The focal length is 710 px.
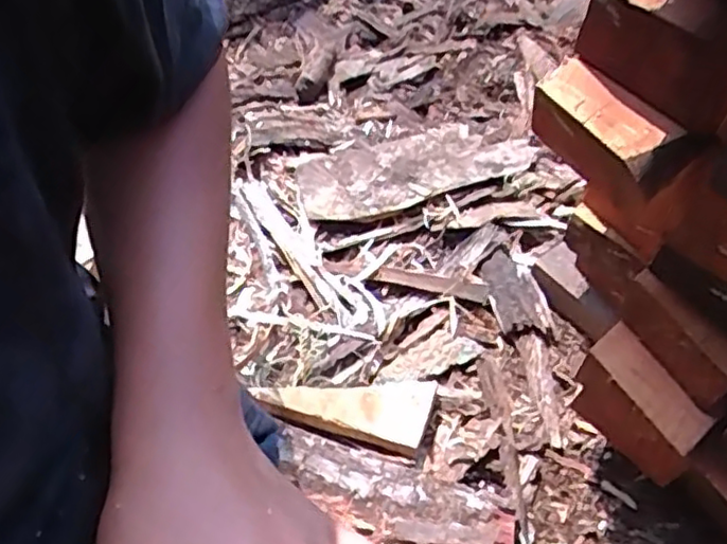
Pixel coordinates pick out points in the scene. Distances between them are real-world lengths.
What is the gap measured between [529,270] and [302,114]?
50.7 centimetres

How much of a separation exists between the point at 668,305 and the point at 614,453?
0.789ft

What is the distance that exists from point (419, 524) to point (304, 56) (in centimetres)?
91.9

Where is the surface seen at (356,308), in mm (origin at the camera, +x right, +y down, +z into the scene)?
(-9, 50, 975)

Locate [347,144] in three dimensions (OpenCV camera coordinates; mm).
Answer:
(-27, -212, 1171)

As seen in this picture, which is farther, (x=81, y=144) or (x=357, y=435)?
(x=357, y=435)

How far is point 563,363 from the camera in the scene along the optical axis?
894 millimetres

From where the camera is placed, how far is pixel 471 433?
84.6 centimetres

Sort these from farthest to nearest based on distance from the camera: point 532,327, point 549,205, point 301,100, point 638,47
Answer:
point 301,100
point 549,205
point 532,327
point 638,47

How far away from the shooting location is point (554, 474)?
0.823 metres

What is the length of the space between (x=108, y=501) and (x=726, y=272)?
1.650 ft

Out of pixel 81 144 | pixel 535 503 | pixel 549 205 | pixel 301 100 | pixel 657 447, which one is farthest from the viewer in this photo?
pixel 301 100

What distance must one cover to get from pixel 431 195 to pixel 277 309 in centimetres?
28.7

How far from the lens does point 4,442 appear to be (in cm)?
25.5

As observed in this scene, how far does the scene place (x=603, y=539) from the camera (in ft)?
2.578

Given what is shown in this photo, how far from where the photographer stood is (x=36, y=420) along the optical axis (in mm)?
268

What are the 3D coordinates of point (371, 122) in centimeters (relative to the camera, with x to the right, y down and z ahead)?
(1.4, -25.6, 120.3)

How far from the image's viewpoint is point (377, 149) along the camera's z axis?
1148 millimetres

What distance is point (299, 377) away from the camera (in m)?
0.920

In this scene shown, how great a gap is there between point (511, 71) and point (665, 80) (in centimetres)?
72.5

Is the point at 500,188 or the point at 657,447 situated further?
the point at 500,188

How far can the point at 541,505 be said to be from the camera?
2.646 ft

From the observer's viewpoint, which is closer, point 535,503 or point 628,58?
point 628,58
